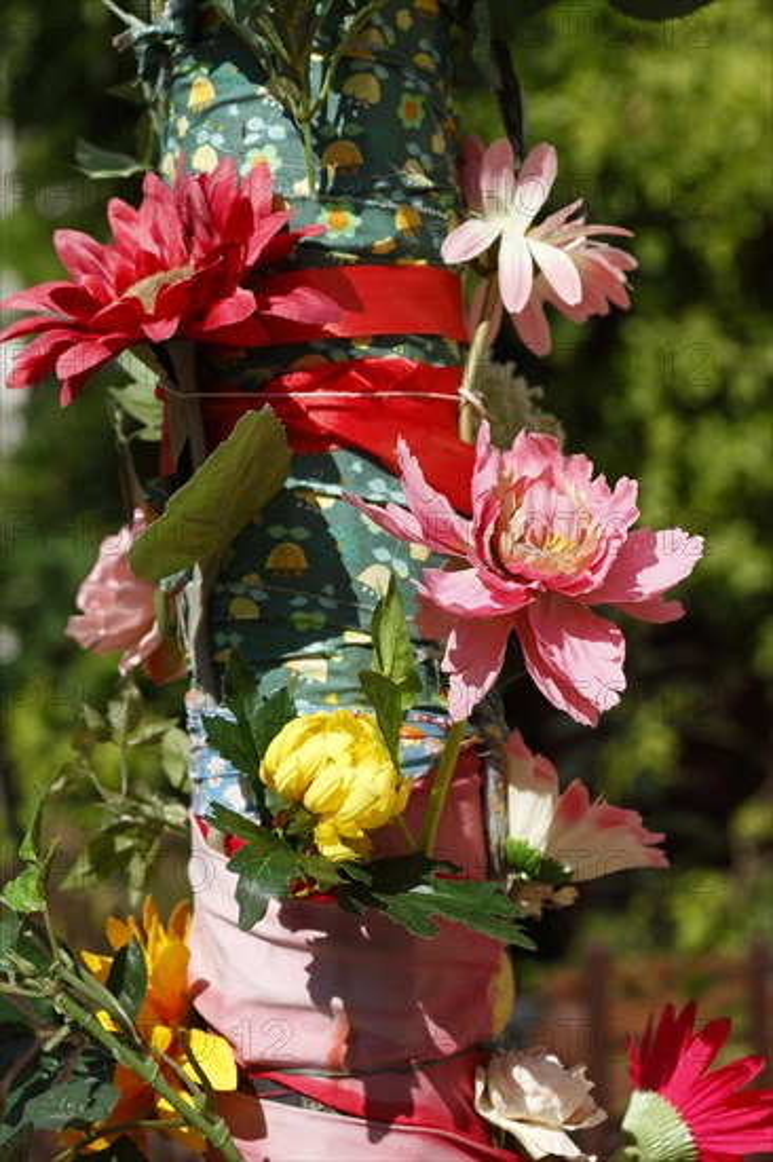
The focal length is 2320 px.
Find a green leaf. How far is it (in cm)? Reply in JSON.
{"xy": [216, 499], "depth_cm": 89.4}
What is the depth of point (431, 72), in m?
0.986
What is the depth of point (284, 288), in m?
0.930
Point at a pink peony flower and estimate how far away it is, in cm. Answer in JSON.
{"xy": [535, 571], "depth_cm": 85.8}
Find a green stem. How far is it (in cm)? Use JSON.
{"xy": [476, 360], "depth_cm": 98.6}
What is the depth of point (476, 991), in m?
0.936
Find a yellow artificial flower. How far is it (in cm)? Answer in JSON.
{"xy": [336, 778], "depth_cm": 85.5}
